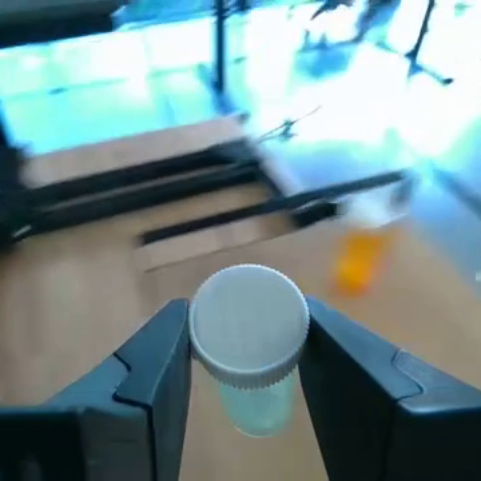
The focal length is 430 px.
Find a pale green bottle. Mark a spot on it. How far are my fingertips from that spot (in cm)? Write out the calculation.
Where the fingertips would meet: at (248, 315), depth ≈ 10.9 cm
Pale green bottle: at (253, 350), depth ≈ 8.6 cm
Forward = object depth - fingertip depth = 8.6 - 10.9 = -2.3 cm
Right of the fingertips ≈ -0.1 cm
Down from the fingertips ≈ 0.3 cm
Distance = √(forward² + right² + down²) = √((-2.3)² + (-0.1)² + 0.3²) = 2.3 cm
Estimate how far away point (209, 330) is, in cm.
8.9
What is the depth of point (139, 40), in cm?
318.4
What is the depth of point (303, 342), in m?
0.089
